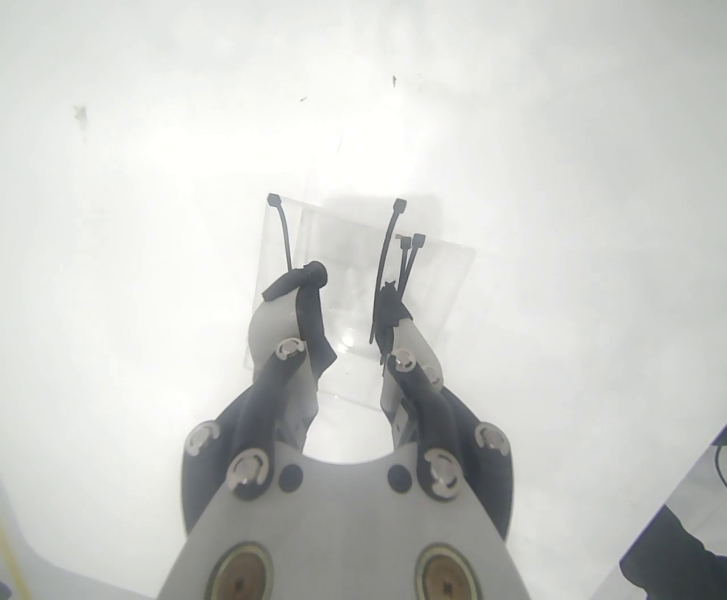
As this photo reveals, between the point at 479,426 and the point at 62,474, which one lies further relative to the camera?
the point at 62,474

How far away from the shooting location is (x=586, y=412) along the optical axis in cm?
16.4

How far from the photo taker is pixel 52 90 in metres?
0.155

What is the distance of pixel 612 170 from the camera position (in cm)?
12.6

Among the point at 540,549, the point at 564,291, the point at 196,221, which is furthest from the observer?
the point at 540,549

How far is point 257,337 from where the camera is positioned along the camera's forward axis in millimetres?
100

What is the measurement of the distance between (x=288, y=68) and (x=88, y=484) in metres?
0.432

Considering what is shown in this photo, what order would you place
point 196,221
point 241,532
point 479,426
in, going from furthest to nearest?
point 196,221 > point 479,426 > point 241,532

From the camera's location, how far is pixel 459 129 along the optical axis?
13.1cm

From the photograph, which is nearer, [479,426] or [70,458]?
[479,426]

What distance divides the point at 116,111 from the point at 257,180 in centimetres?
9.5

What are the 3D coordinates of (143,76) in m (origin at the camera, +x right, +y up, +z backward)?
(-0.119, 0.127, -0.146)

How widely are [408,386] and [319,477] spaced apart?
0.119 feet

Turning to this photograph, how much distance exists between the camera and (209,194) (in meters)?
0.161

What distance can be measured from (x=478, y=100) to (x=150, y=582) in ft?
1.883

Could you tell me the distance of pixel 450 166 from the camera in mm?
136

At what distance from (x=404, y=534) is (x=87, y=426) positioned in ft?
1.113

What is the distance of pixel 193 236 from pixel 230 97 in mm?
86

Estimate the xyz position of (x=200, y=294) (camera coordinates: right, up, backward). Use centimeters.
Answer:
(-10.8, 0.3, -18.4)

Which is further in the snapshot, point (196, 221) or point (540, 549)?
point (540, 549)

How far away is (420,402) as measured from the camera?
0.249ft

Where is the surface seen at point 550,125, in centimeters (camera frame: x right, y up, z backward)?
(9.9, 8.5, -12.5)

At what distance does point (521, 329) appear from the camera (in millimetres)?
155
